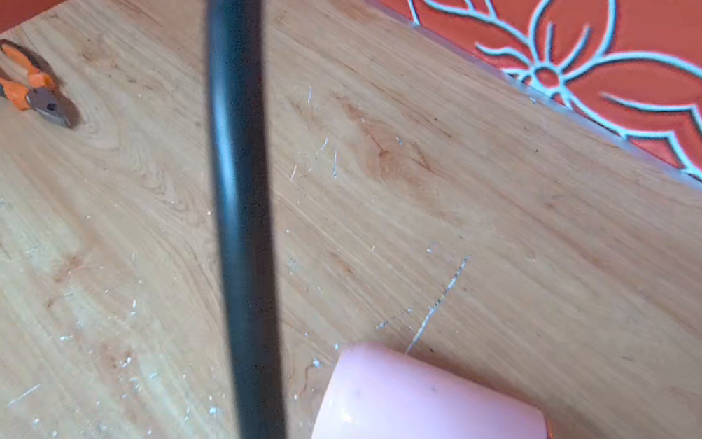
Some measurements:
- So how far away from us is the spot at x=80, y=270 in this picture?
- I'd say 34.8 cm.
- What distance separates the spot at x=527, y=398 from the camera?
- That's 30.5 cm.
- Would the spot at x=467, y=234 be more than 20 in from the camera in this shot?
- No.
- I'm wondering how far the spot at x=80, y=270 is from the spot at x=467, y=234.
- Estimated: 30.5 cm.
